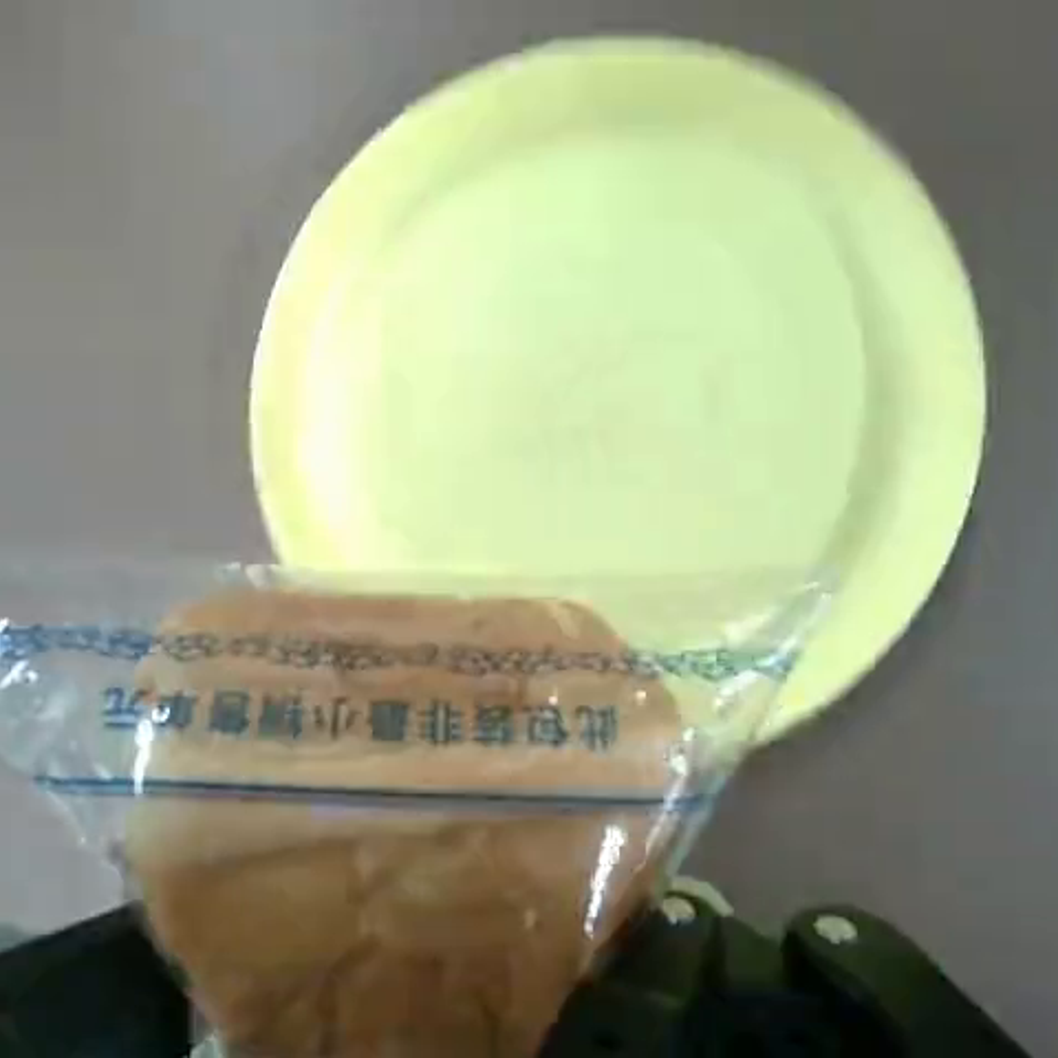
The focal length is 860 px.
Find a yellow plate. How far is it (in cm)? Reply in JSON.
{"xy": [624, 309], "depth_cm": 23.2}
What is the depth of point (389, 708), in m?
0.128
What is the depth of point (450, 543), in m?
0.242
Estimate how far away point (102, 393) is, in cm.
25.5
